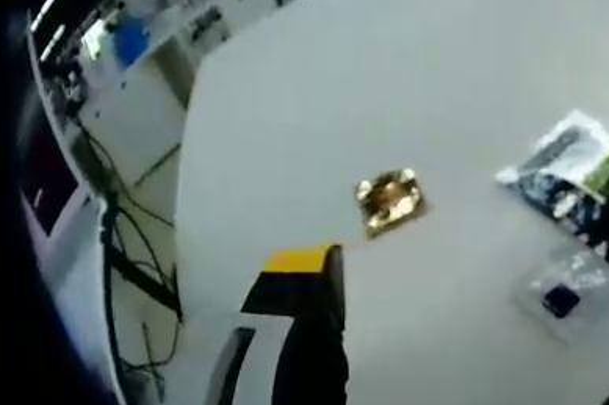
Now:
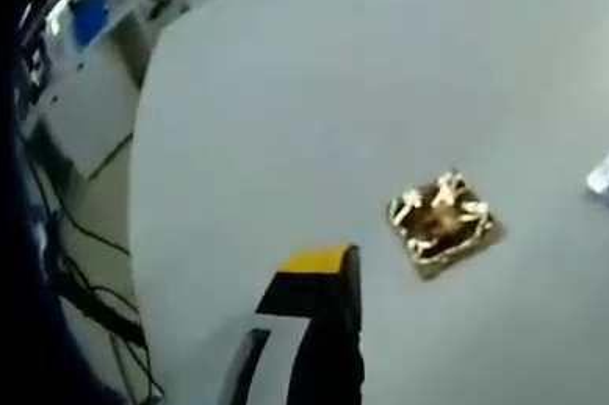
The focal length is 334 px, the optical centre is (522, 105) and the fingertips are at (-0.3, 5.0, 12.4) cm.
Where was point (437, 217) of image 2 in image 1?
[387, 196]
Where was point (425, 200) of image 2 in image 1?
[381, 185]
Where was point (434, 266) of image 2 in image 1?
[377, 229]
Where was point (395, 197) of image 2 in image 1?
[362, 181]
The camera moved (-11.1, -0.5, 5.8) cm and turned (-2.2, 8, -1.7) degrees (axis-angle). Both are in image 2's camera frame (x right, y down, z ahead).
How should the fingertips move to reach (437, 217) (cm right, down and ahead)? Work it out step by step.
Same point in image 1: (387, 196)
Lens distortion: too large to triangulate
Estimated depth ≈ 21.1 cm
Right of the camera ≈ -5.7 cm
Down from the camera ≈ 7.6 cm
From the fingertips = (right, down, depth) - fingertips = (-5.7, 7.6, 21.1) - (-0.3, 5.0, 12.4) = (-5.4, 2.6, 8.7) cm
Between the fingers? no
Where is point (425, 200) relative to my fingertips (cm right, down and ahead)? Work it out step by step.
Same point in image 1: (381, 185)
Lens distortion: too large to triangulate
Estimated depth ≈ 22.0 cm
Right of the camera ≈ -6.8 cm
Down from the camera ≈ 6.7 cm
From the fingertips = (right, down, depth) - fingertips = (-6.8, 6.7, 22.0) - (-0.3, 5.0, 12.4) = (-6.5, 1.7, 9.6) cm
Between the fingers? no
